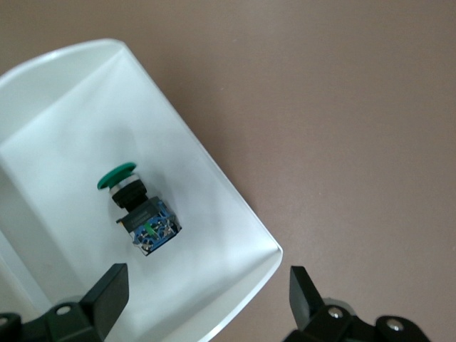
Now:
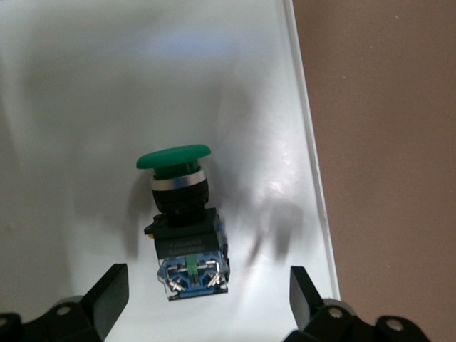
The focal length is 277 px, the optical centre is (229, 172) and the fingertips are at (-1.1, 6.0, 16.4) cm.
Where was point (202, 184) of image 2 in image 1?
[137, 181]
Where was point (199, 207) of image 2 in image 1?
[140, 194]
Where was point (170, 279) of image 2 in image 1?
[141, 243]
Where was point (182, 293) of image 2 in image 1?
[151, 248]
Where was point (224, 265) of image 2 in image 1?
[166, 220]
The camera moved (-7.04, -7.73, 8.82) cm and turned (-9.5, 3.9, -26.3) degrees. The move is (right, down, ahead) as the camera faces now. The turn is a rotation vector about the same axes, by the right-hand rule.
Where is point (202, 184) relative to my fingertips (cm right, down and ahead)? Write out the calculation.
Same point in image 1: (137, 181)
Lens distortion: small
Corrected for the turn = (137, 181) rotated by (9.5, -3.9, 26.3) degrees = (130, 88)
Parallax in y = 88 − 184 = -96 px
Pixels from centre = 88 − 172 = -84 px
Depth = (focal length × move down − pixels from centre × move ahead) ÷ parallax = (277 × (-7.73) − (-84) × 8.82) ÷ (-96) = (-2141.21 − (-740.88)) ÷ (-96) = -1400.33 ÷ (-96) = 14.6 cm
Right of the camera = (x − centre x) × depth ÷ focal length = (202 − 229) × 14.6 ÷ 277 = -1.4 cm
Down from the camera = (y − centre y) × depth ÷ focal length = (184 − 172) × 14.6 ÷ 277 = 0.6 cm
From the fingertips = (right, down, depth) − fingertips = (-1.4, 0.6, 14.6) − (-1.1, 6.0, 16.4) = (-0.3, -5.4, -1.8) cm
Between the fingers? no
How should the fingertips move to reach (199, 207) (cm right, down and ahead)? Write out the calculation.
Same point in image 1: (140, 194)
Lens distortion: small
Corrected for the turn = (140, 194) rotated by (9.5, -3.9, 26.3) degrees = (128, 102)
Parallax in y = 102 − 207 = -105 px
Pixels from centre = 102 − 172 = -70 px
Depth = (focal length × move down − pixels from centre × move ahead) ÷ parallax = (277 × (-7.73) − (-70) × 8.82) ÷ (-105) = (-2141.21 − (-617.4)) ÷ (-105) = -1523.81 ÷ (-105) = 14.5 cm
Right of the camera = (x − centre x) × depth ÷ focal length = (199 − 229) × 14.5 ÷ 277 = -1.6 cm
Down from the camera = (y − centre y) × depth ÷ focal length = (207 − 172) × 14.5 ÷ 277 = 1.8 cm
From the fingertips = (right, down, depth) − fingertips = (-1.6, 1.8, 14.5) − (-1.1, 6.0, 16.4) = (-0.5, -4.2, -1.9) cm
Between the fingers? no
